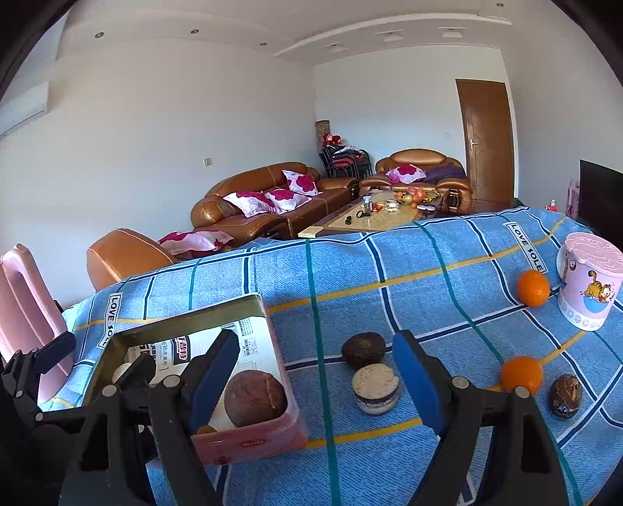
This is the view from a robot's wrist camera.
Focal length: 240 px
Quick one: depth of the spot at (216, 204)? 214 centimetres
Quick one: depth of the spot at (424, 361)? 8 centimetres
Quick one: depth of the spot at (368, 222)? 147 centimetres
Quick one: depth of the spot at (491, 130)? 252 centimetres
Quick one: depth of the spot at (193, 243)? 125 centimetres
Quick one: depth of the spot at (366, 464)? 11 centimetres
